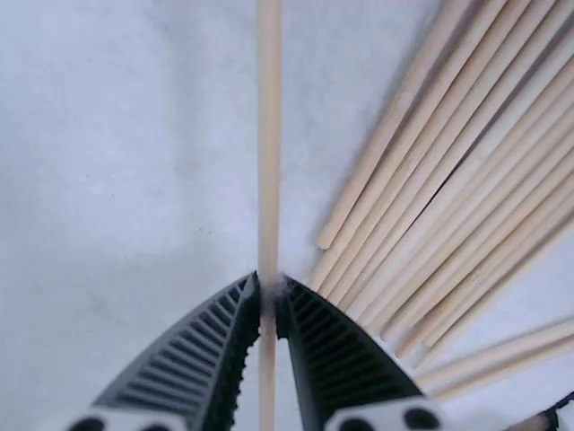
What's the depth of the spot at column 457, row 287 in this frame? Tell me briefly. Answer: From the viewpoint of this photo, the spot at column 457, row 287 is 6.6 inches away.
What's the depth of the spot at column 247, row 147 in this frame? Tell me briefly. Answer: From the viewpoint of this photo, the spot at column 247, row 147 is 5.6 inches away.
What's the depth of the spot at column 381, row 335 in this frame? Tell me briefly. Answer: From the viewpoint of this photo, the spot at column 381, row 335 is 7.0 inches away.
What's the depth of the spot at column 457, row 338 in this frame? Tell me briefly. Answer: From the viewpoint of this photo, the spot at column 457, row 338 is 7.0 inches away.
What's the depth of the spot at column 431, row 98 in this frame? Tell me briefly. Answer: From the viewpoint of this photo, the spot at column 431, row 98 is 5.3 inches away.
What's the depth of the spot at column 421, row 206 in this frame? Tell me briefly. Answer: From the viewpoint of this photo, the spot at column 421, row 206 is 6.0 inches away.
